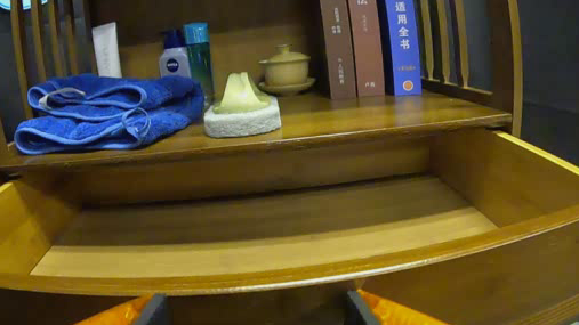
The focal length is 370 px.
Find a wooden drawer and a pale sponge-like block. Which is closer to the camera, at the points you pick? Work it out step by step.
Wooden drawer: pixel (268, 228), depth ≈ 37.2 cm
Pale sponge-like block: pixel (241, 111), depth ≈ 33.4 cm
Depths: 33.4 < 37.2
Answer: pale sponge-like block
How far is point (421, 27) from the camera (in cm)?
45.7
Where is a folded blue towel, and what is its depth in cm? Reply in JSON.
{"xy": [110, 111], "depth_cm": 35.6}
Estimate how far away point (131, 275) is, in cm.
31.4
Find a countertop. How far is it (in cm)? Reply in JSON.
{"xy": [383, 118], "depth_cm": 34.2}
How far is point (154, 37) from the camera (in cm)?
60.5
